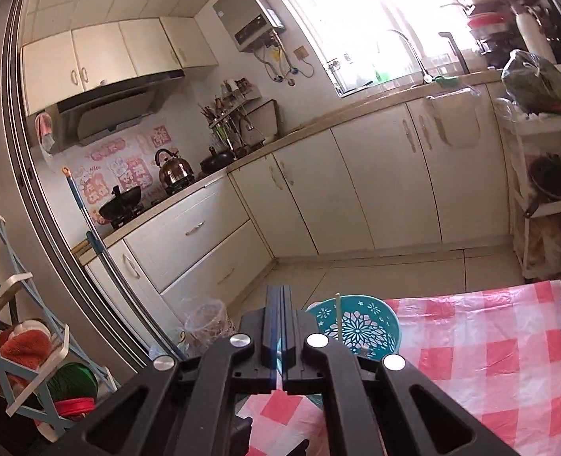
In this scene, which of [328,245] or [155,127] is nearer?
[328,245]

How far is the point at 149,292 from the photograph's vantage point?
3.426 feet

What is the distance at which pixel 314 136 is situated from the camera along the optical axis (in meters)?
1.09

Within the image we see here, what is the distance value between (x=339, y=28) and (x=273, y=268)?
5.738ft

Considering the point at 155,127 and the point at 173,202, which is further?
the point at 155,127

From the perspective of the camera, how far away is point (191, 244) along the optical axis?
4.159 ft

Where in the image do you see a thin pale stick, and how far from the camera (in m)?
(338, 312), 0.265 m

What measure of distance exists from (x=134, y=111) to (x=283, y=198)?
1280 mm

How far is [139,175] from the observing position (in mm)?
1555

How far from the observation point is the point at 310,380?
65mm

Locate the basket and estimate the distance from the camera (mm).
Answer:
(373, 326), 248 mm

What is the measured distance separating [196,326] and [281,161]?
932mm

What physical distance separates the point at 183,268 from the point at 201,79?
167.6cm

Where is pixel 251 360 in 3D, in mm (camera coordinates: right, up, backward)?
(-10, -45, -73)

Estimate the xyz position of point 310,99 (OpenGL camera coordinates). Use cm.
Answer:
(20.6, 88.5, -150.8)

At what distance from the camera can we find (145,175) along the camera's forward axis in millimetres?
1594

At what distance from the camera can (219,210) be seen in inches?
56.45

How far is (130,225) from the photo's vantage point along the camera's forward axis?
1014 mm

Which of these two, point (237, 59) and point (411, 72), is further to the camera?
point (237, 59)
